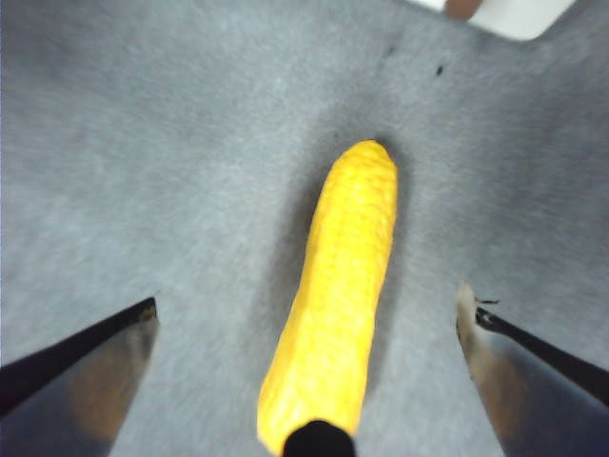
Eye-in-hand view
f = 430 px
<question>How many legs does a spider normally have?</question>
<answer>Eight legs</answer>
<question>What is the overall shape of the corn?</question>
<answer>Long and tapered</answer>
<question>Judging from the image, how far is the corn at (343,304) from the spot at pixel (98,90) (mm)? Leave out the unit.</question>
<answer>158</answer>
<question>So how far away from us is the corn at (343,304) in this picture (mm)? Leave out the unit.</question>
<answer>166</answer>
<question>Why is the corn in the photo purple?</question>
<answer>It is not purple; it is yellow.</answer>
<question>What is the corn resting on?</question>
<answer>A grey surface</answer>
